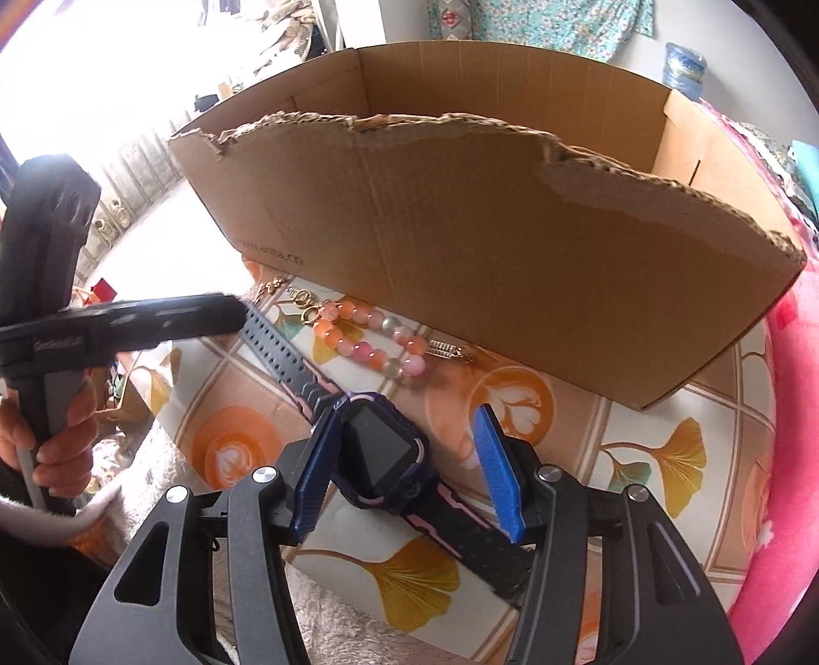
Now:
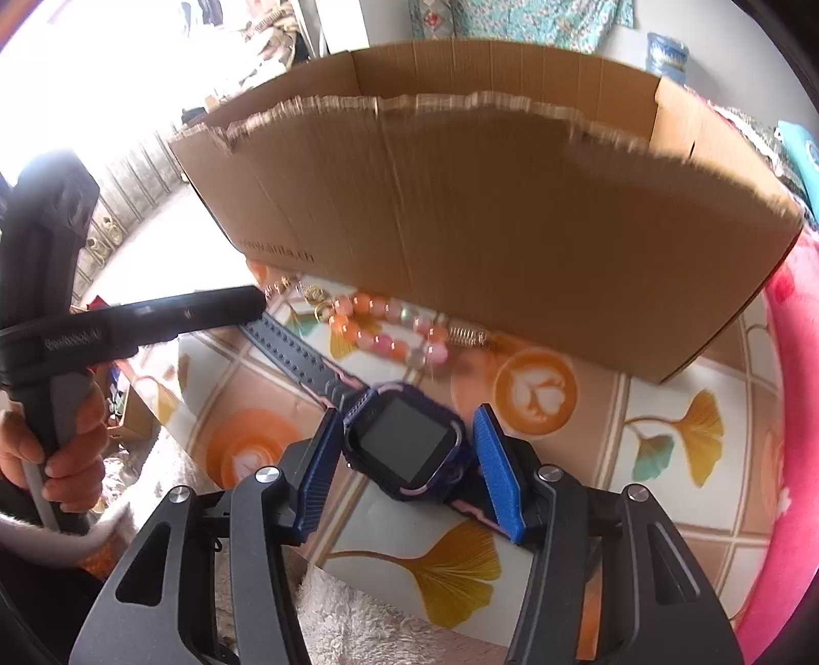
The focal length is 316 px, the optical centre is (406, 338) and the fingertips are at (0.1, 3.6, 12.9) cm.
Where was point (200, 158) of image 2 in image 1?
[195, 158]
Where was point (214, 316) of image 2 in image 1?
[192, 325]
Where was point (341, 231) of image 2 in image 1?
[327, 241]
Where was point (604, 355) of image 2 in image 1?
[585, 377]
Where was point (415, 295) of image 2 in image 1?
[397, 305]
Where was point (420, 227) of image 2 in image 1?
[399, 244]
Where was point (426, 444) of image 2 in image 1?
[389, 456]
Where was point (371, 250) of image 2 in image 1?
[355, 261]
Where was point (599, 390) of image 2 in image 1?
[576, 412]
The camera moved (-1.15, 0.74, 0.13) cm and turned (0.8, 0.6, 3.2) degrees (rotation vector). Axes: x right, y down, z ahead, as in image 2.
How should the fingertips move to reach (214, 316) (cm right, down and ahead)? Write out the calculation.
Same point in image 1: (192, 325)
Lens distortion: too large to triangulate
Depth ≈ 11.8 cm
Right of the camera ≈ -8.3 cm
Down from the camera ≈ -0.9 cm
Offset = (right, down, depth) - fingertips = (-8.3, -0.9, 11.8) - (0.1, 3.6, 12.9) = (-8.4, -4.5, -1.1) cm
If I closed now, would that point be between the fingertips? no
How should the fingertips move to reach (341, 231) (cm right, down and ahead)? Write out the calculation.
Same point in image 1: (327, 241)
Lens distortion: too large to triangulate
Depth ≈ 13.9 cm
Right of the camera ≈ -3.0 cm
Down from the camera ≈ -5.0 cm
Offset = (right, down, depth) - fingertips = (-3.0, -5.0, 13.9) - (0.1, 3.6, 12.9) = (-3.1, -8.6, 1.0) cm
If I closed now, would that point be between the fingertips? no
